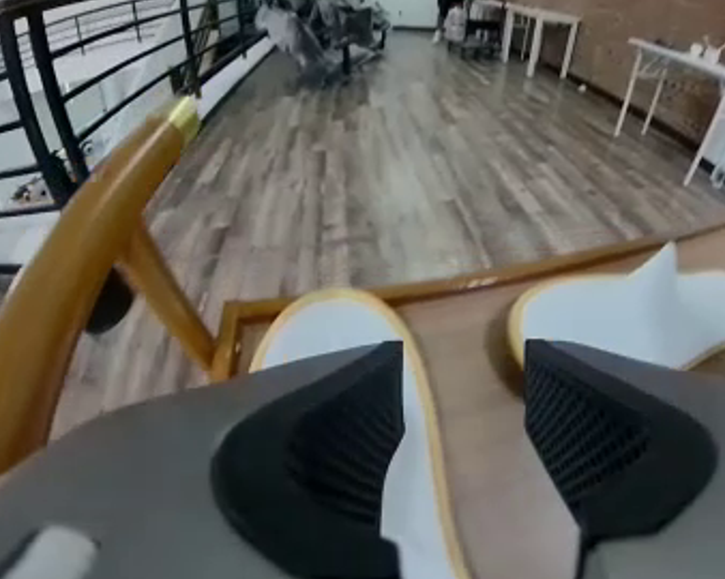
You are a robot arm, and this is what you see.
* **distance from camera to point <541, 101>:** 2.203 m
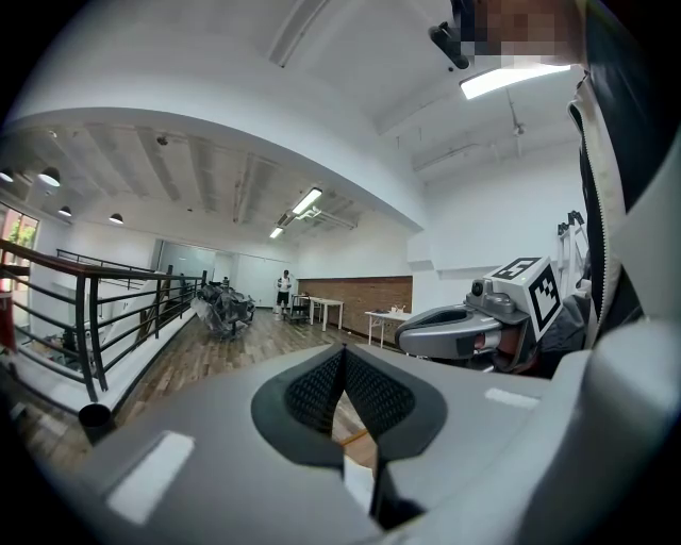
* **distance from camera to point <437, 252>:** 2.336 m
